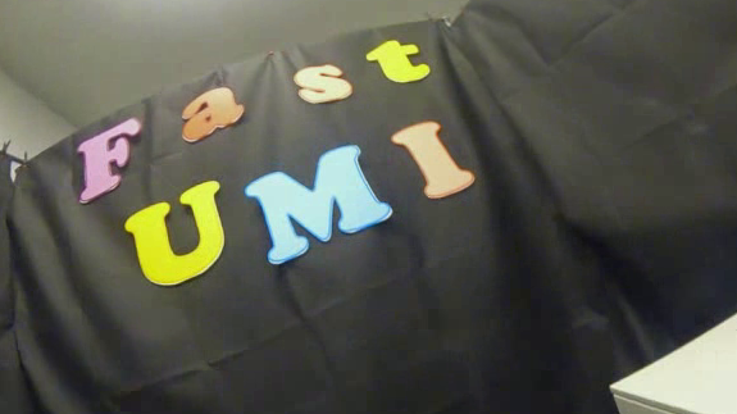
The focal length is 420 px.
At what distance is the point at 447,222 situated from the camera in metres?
1.17

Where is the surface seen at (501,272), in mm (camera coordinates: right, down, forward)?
(366, 199, 1103)

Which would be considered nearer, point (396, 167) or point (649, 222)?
point (649, 222)

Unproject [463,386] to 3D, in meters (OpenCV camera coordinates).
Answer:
(0.235, 0.516, 0.949)

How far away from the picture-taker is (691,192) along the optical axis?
74.2 centimetres

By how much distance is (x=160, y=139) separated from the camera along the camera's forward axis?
1.35 metres

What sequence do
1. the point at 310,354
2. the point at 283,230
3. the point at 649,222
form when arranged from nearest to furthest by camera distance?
the point at 649,222
the point at 310,354
the point at 283,230

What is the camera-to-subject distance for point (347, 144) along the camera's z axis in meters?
1.31

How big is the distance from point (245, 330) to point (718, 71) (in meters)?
1.35

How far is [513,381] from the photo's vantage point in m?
0.96

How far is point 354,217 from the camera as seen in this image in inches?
46.24

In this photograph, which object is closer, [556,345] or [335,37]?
[556,345]

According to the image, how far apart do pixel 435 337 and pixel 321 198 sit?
1.802 feet

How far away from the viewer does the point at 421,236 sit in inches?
45.23

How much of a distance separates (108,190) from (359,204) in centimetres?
87.4

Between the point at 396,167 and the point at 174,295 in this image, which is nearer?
the point at 174,295

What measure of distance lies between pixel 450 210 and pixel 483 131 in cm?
34.7

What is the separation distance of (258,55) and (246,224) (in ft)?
2.80

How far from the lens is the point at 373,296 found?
3.472ft

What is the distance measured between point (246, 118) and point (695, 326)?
4.937 ft

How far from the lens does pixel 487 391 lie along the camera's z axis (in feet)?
3.11

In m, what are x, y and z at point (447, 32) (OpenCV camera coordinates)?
(0.279, -0.852, 1.597)

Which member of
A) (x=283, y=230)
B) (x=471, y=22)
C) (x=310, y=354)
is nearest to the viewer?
(x=310, y=354)
